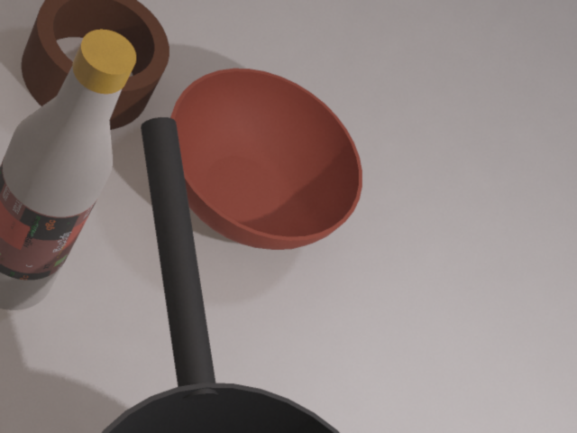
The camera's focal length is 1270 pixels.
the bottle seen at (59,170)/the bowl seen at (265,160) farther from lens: the bowl
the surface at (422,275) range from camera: 0.985 metres
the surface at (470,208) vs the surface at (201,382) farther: the surface at (470,208)
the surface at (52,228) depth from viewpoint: 0.750 metres
